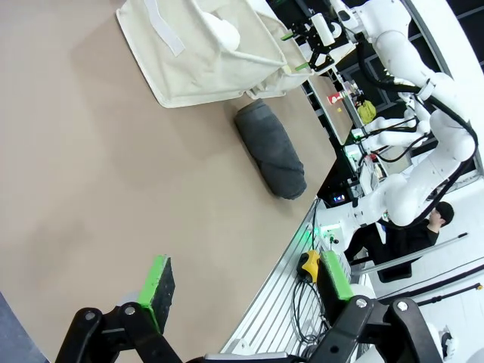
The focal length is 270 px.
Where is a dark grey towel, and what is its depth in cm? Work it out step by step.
Position in the image: (262, 132)
Edge pixels: (248, 105), (297, 197)
Span in the image = √((297 - 248)² + (197 - 105)²) = 104 px
Actual span ≈ 20.6 cm
Depth = focal length · actual span / span in the image = 270 · 20.6 / 104 = 53.5 cm
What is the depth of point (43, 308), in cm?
17.6
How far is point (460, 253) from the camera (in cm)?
227.6
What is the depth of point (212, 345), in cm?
30.6
